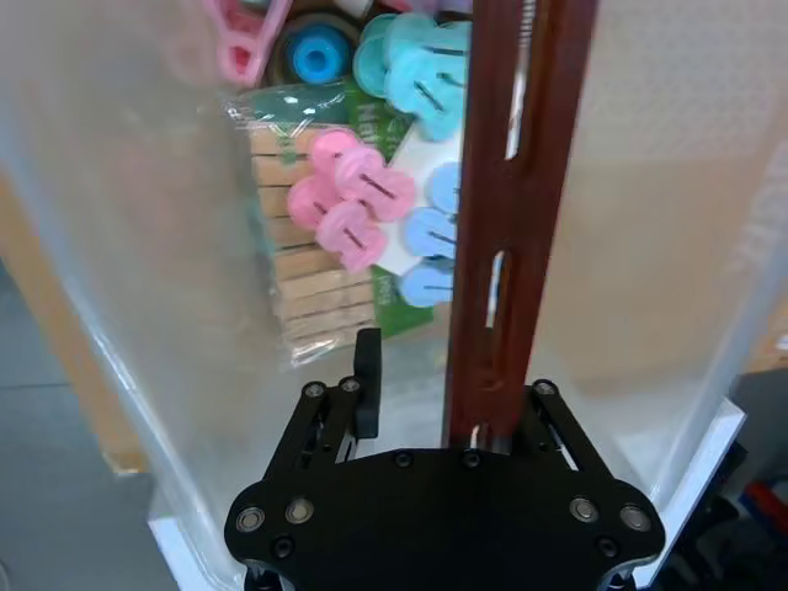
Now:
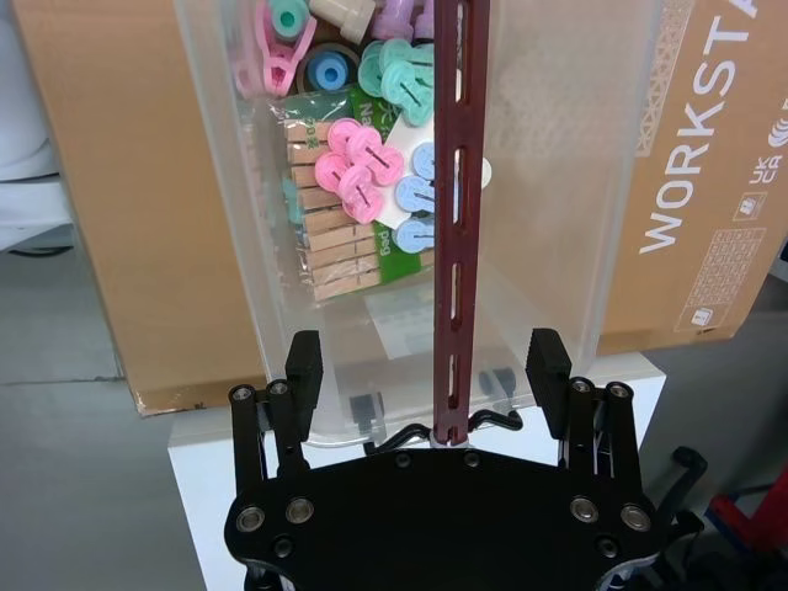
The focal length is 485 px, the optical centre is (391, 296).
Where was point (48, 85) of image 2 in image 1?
out of view
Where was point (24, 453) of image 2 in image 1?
[32, 454]
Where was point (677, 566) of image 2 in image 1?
[711, 558]
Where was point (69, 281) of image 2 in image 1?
hidden
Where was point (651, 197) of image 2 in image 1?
[745, 206]
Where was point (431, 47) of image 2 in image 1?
[465, 25]
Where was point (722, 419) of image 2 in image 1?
[765, 406]
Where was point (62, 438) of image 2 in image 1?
[70, 439]
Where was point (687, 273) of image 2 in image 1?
[778, 294]
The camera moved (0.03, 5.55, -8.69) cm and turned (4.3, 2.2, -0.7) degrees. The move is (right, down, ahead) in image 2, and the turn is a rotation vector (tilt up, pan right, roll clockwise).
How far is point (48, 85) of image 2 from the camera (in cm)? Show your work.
Same point in image 1: out of view, so can't triangulate
Depth ≈ 30.5 cm
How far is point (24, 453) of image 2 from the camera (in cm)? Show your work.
Same point in image 1: (32, 454)
Lens distortion: small
Without the rotation = (32, 454) rotated by (-4.3, -2.2, 0.7) degrees = (-11, 496)
Shift in y = 496 - 453 = 43 px
Pixels from centre = 496 - 296 = 200 px
Depth = (focal length · move down - pixels from centre · move ahead) / shift = (485 · 5.55 - 200 · (-8.69)) / 43 = (2691.75 - (-1738)) / 43 = 4429.75 / 43 = 103.0 cm
